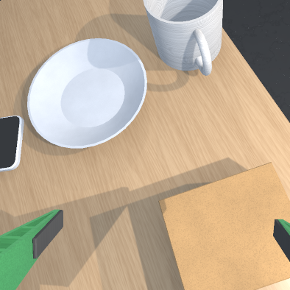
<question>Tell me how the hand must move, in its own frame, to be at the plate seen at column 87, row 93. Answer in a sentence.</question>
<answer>Travel 0.118 meters left, 0.061 meters up and 0.251 meters forward.</answer>
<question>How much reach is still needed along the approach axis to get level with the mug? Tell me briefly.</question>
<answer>Around 0.270 meters forward.</answer>
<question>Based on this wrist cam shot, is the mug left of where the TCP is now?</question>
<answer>nope</answer>
